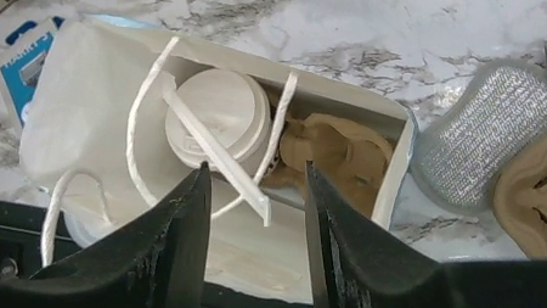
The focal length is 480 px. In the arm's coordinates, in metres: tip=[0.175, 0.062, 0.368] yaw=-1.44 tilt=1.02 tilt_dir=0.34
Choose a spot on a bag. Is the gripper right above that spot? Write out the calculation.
Bag: pixel (91, 96)
Spot straight below the gripper: (375, 169)
Offset right in the picture ≈ -0.168 m
Offset up in the picture ≈ 0.051 m
Picture right, in the arm's axes = (cos(yaw), sin(yaw)) = (cos(-1.44), sin(-1.44)) = (0.130, -0.991)
Picture up, in the arm's axes = (-sin(yaw), cos(yaw)) = (0.991, 0.130)
Move = offset right × picture right + offset up × picture up = -0.168 × (0.130, -0.991) + 0.051 × (0.991, 0.130) = (0.029, 0.173) m
Goal = tip + move = (0.175, 0.062) + (0.029, 0.173) = (0.204, 0.235) m
Length of the move = √(0.029² + 0.173²) = 0.175 m
Lined up (within 0.02 m)? 0.175 ≥ 0.02, so no
